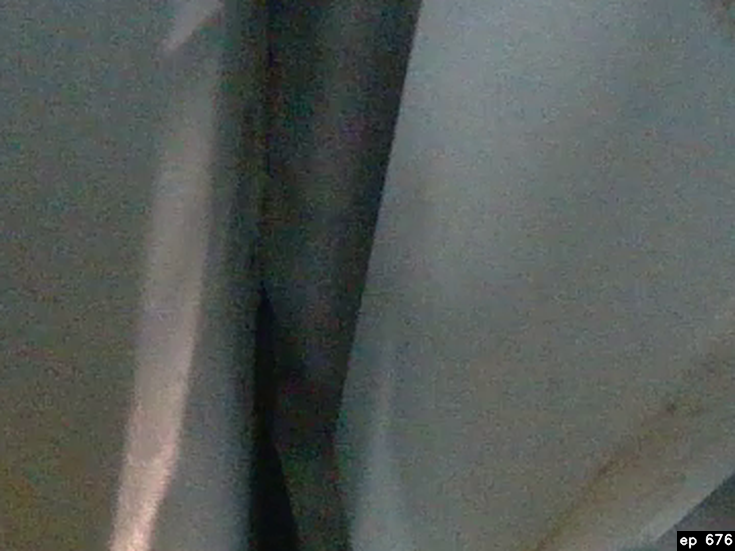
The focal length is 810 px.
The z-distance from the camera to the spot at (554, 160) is 2.9 inches.
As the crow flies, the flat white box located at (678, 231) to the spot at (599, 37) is 0.7 inches.
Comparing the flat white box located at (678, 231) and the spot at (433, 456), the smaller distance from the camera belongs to the flat white box located at (678, 231).
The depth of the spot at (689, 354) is 2.3 inches.
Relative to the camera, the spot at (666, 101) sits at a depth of 2.3 inches.
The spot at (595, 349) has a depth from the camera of 2.8 inches.
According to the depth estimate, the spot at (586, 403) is 2.9 inches from the camera.
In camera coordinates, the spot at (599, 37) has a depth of 2.5 inches.
